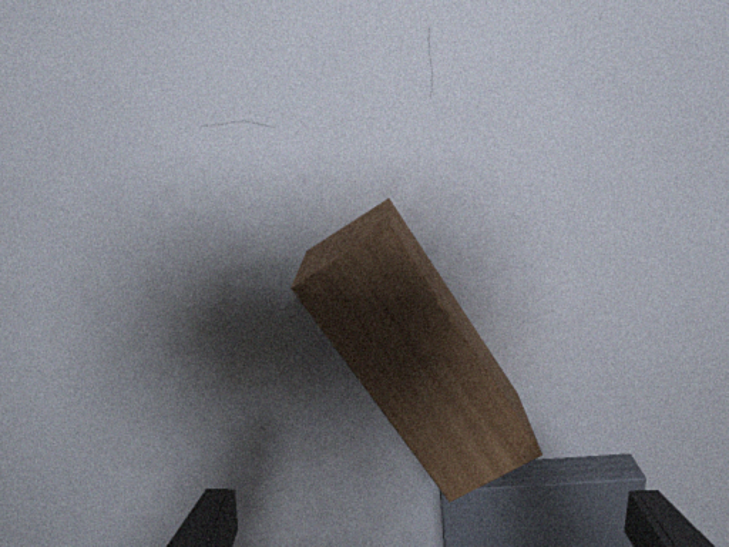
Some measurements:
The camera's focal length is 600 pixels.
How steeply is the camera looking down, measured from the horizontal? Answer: About 71°.
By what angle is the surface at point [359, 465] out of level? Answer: About 0°.
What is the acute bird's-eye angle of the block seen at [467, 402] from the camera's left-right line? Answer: About 56°.
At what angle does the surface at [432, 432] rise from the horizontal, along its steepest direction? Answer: About 0°.
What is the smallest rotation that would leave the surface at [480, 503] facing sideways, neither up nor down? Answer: About 90°.
